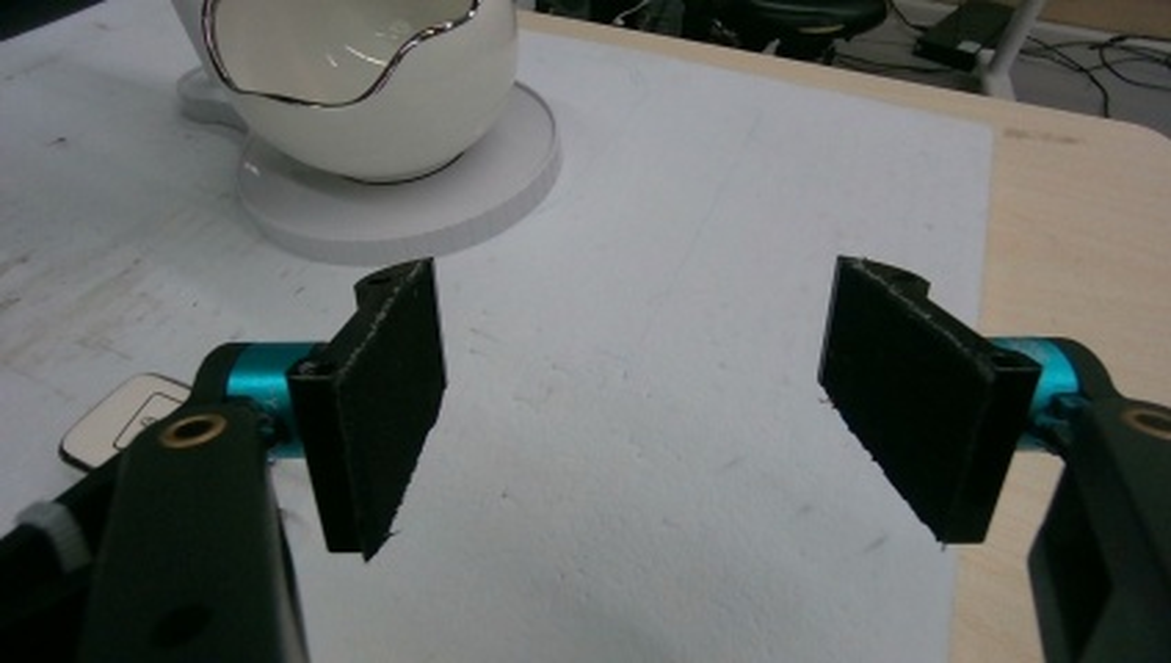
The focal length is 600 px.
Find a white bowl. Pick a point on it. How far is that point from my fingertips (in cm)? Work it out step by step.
Where the fingertips would meet: at (632, 366), depth ≈ 11.2 cm
White bowl: at (401, 75), depth ≈ 23.2 cm
Forward = object depth − fingertip depth = 23.2 − 11.2 = 12.0 cm
Right of the fingertips ≈ -8.0 cm
Down from the fingertips ≈ -10.5 cm
Total distance = √(forward² + right² + down²) = √(12.0² + (-8.0)² + (-10.5)²) = 17.8 cm
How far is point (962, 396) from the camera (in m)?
0.079
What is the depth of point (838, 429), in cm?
21.2
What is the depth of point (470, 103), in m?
0.262
